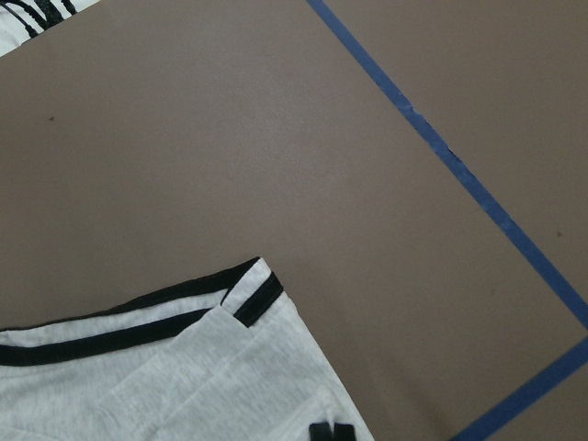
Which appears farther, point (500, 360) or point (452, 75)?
point (452, 75)

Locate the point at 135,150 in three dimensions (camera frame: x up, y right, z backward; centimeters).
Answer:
(4.8, -11.2, -29.8)

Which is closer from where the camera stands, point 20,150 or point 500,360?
point 500,360

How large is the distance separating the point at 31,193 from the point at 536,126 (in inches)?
13.57

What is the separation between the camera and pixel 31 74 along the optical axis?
0.327 metres

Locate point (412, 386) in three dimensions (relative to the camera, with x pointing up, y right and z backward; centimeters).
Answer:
(-9.3, 6.5, -23.6)

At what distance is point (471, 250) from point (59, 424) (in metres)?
0.263

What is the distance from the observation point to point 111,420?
0.241m

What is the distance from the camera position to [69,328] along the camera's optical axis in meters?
0.259

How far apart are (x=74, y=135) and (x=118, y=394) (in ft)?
0.598

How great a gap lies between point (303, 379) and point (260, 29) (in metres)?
0.252

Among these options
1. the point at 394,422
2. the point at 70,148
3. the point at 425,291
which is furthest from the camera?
the point at 70,148

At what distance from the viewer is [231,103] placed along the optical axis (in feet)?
0.999

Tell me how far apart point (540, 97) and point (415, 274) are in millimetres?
152

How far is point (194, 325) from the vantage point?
251 millimetres

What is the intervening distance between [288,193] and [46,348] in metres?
0.176

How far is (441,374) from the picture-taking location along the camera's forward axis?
23.7 centimetres

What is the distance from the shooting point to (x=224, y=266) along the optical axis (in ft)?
0.872

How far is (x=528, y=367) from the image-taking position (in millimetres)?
235

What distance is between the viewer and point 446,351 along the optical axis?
0.790 ft

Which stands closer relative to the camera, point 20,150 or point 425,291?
point 425,291

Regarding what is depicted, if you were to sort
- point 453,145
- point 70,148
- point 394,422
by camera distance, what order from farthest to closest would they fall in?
1. point 70,148
2. point 453,145
3. point 394,422

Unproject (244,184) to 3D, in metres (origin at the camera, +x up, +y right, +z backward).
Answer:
(0.023, -0.034, -0.283)
